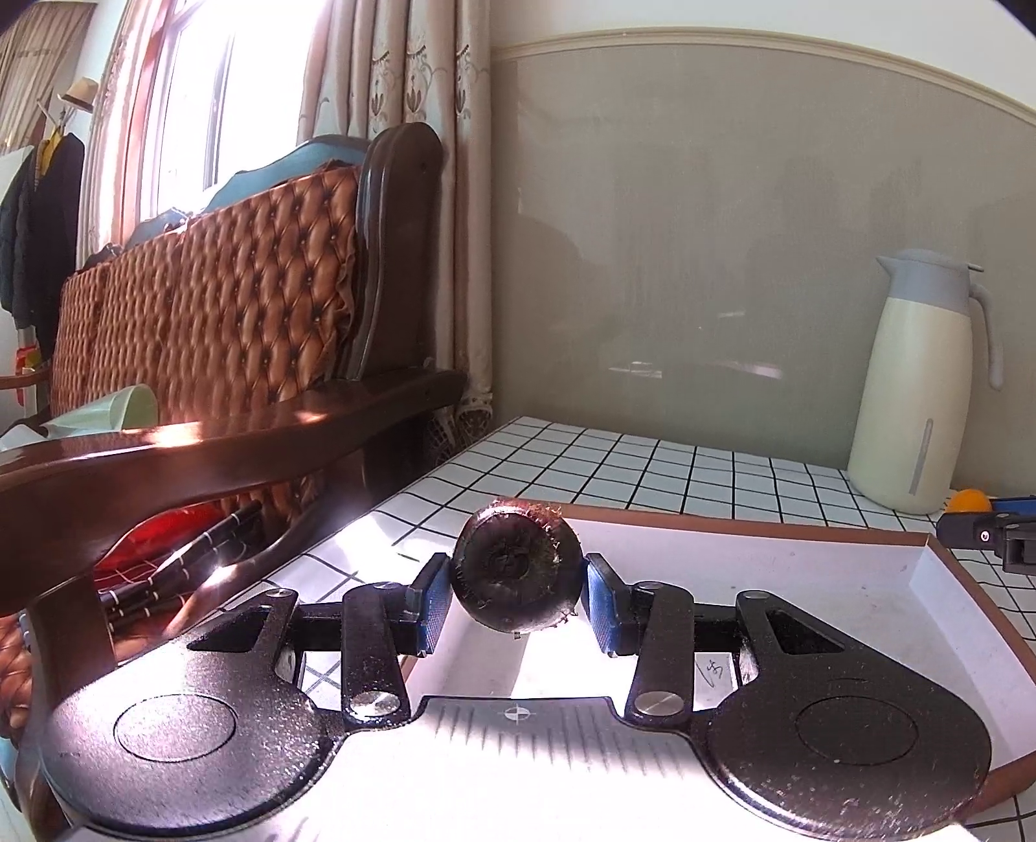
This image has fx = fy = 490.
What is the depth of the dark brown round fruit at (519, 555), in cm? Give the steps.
Real span ≈ 4.0 cm
Opposite edges: (519, 502), (519, 635)
Span in the image = 635 − 502 = 133 px
Distance from the camera = focal length × real span / span in the image = 490 × 4.0 / 133 = 14.7 cm
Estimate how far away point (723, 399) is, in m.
0.577
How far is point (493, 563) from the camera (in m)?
0.139
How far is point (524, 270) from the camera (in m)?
0.638
